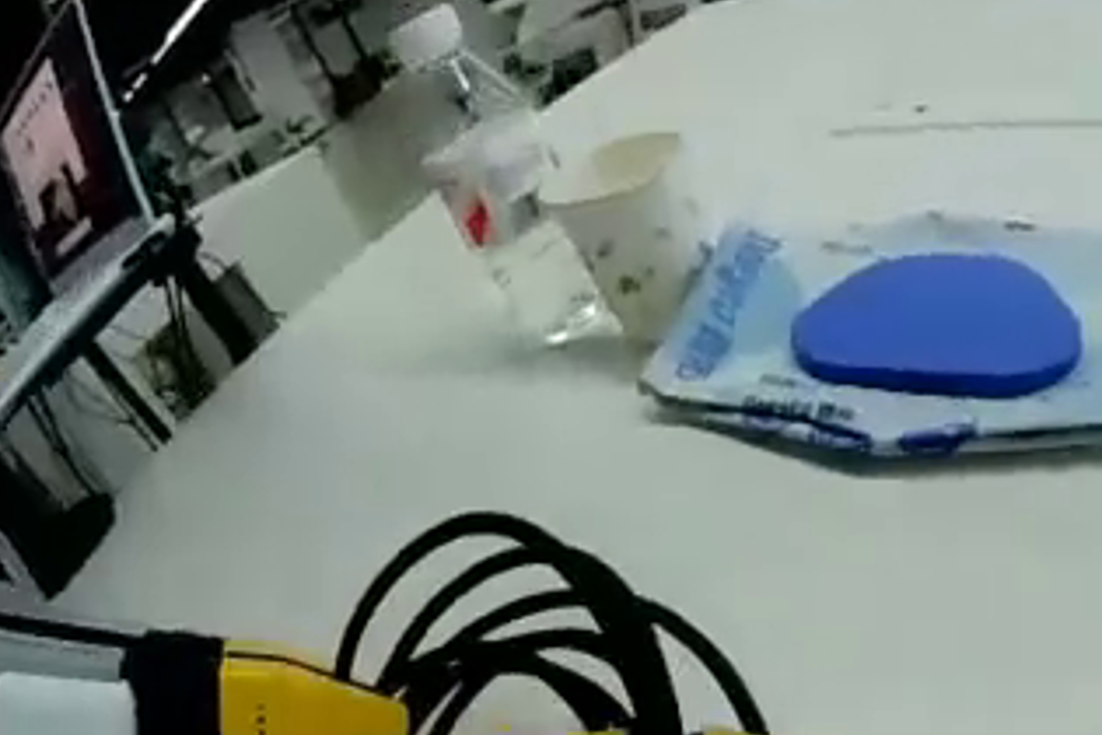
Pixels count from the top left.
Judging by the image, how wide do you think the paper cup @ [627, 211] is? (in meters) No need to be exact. about 0.05 meters
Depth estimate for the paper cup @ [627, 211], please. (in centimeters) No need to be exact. about 29 centimeters
